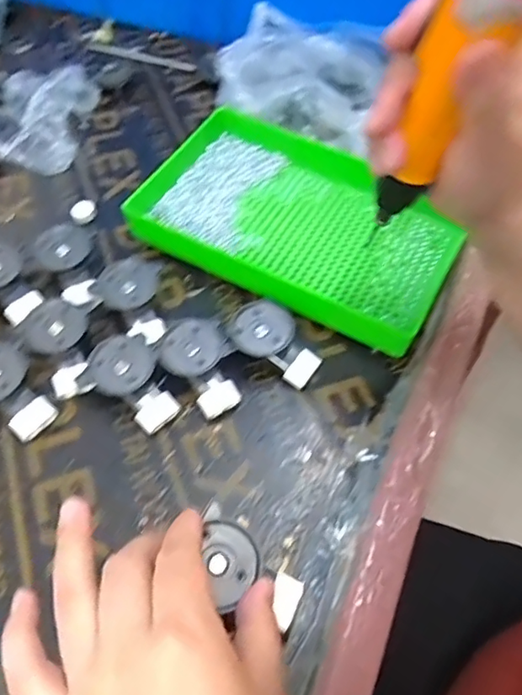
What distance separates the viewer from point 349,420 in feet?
1.251

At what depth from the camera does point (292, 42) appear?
54.0 centimetres

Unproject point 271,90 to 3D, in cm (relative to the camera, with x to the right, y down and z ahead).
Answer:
(0.9, -22.9, 48.9)

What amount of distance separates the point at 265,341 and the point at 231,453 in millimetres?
80

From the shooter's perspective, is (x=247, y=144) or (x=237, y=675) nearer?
(x=237, y=675)

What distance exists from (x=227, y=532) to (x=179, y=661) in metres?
0.090

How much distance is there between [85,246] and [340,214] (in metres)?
0.212

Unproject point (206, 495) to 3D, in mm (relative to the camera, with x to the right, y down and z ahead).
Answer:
(-35, 95, 351)

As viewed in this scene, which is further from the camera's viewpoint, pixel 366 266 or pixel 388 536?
pixel 366 266

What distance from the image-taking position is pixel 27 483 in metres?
0.354

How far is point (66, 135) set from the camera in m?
0.516

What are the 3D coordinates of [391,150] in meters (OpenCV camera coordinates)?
(0.070, -0.105, 0.292)

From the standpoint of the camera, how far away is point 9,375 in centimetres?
36.5

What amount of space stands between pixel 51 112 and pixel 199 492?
393 millimetres

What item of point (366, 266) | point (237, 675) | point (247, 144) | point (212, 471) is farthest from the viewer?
point (247, 144)

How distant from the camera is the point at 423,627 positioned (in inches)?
19.27

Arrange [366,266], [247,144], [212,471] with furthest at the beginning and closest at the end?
[247,144] → [366,266] → [212,471]

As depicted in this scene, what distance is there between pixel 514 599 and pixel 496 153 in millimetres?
416

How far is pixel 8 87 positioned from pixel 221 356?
1.269 feet

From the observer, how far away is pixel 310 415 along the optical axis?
380 millimetres

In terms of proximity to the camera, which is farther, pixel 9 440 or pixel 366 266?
pixel 366 266

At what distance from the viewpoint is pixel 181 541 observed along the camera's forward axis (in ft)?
0.805

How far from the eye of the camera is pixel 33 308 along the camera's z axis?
404mm
